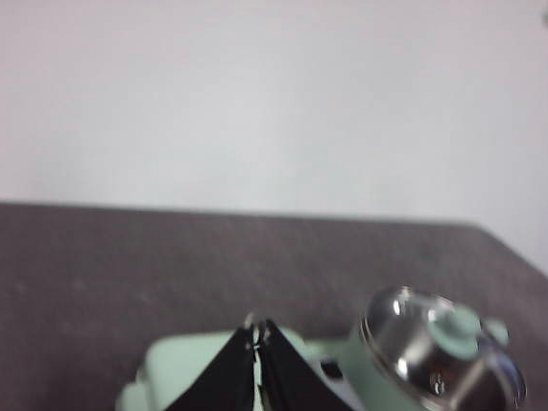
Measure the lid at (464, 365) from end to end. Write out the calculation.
Real size: about 16.1 cm
Edge pixels: (360, 320), (525, 392)
Size in pixels = sqrt((525 - 360)^2 + (392 - 320)^2) = 180 px
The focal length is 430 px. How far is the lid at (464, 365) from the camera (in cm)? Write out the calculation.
Depth = focal length * real size / size in pixels = 430 * 16.1 / 180 = 38.5 cm
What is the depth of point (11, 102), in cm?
58.9
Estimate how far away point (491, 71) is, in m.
0.866
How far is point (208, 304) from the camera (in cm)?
59.0
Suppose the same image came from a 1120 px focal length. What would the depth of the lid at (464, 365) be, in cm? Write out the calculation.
Depth = focal length * real size / size in pixels = 1120 * 16.1 / 180 = 100.2 cm
